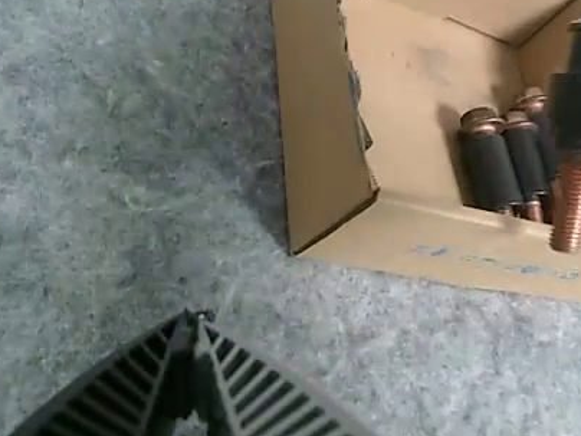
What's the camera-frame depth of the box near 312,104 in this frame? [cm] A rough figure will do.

24 centimetres

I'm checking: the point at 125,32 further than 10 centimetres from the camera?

yes

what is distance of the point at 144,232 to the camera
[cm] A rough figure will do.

21 centimetres

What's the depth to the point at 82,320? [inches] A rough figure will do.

7 inches

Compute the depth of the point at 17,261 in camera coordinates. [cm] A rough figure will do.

18 centimetres

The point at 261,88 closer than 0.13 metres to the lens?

no

